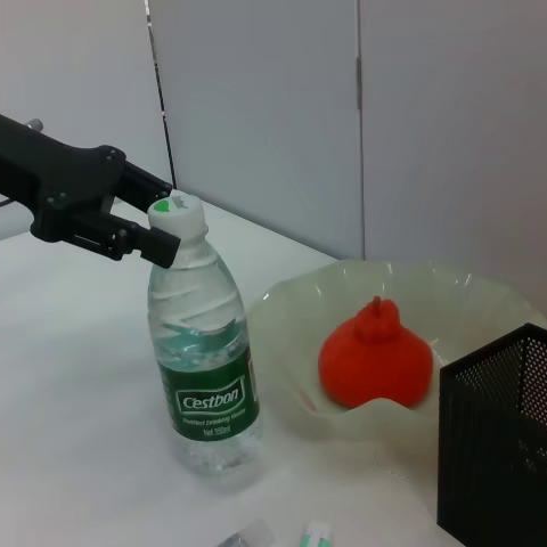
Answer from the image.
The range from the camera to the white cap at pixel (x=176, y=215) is 0.40 metres.
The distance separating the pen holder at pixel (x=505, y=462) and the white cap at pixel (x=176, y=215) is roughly 0.21 metres.
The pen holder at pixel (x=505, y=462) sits 0.34 metres from the camera.
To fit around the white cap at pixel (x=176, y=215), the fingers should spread 0.03 metres.
